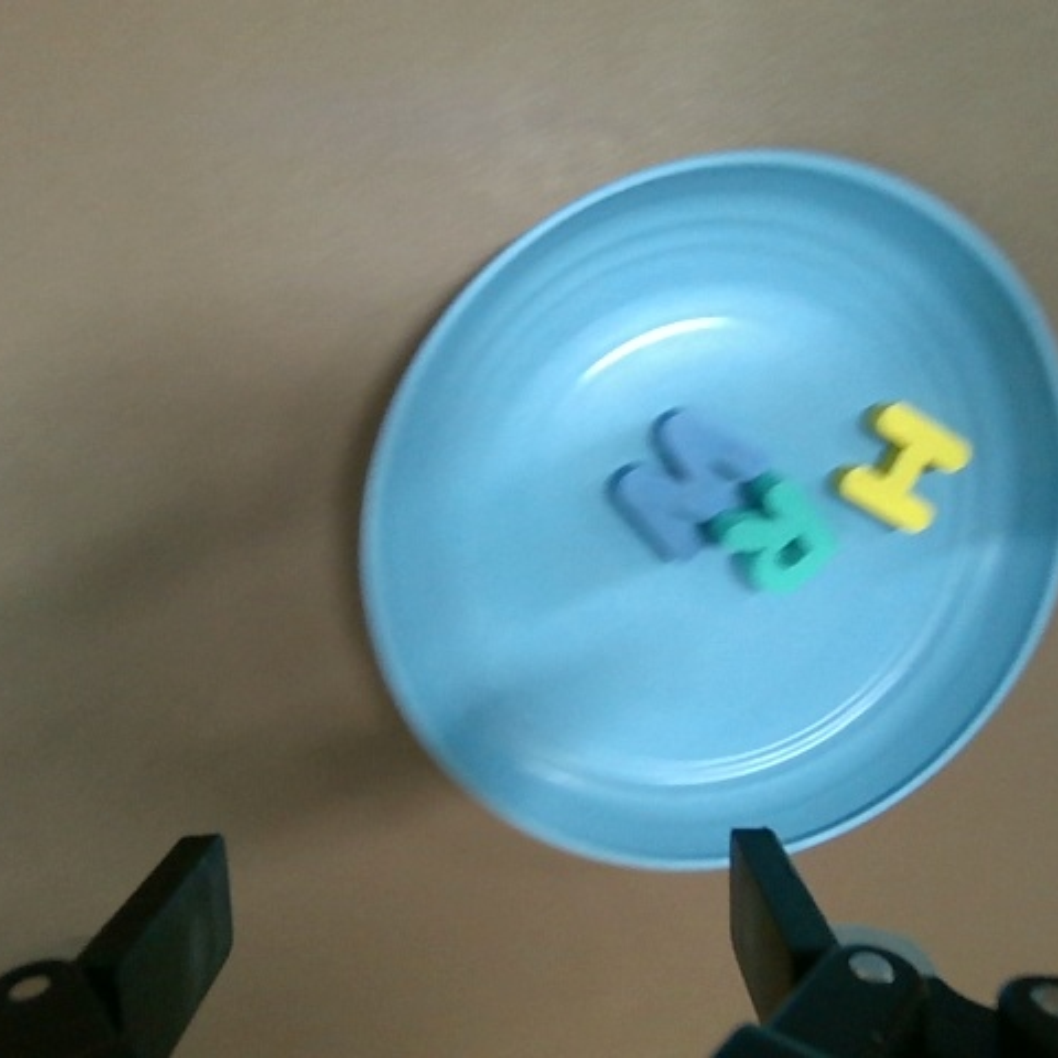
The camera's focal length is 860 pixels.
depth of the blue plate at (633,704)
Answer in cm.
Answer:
25.7 cm
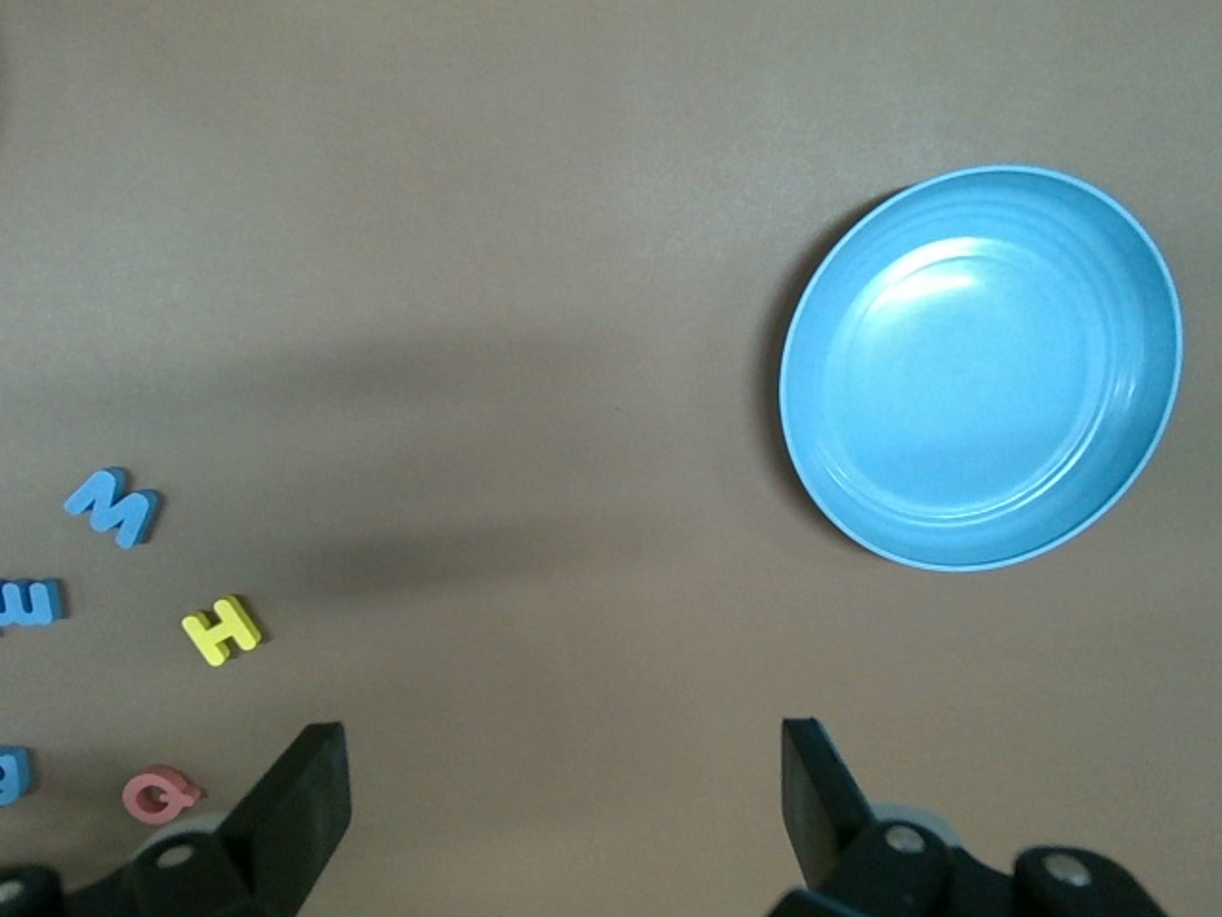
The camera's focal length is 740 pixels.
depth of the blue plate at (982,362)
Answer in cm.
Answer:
37.7 cm
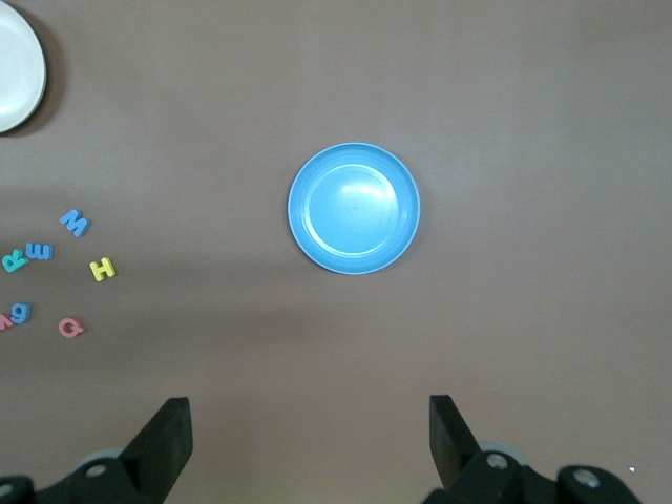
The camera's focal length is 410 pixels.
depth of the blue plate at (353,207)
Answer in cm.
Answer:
62.9 cm
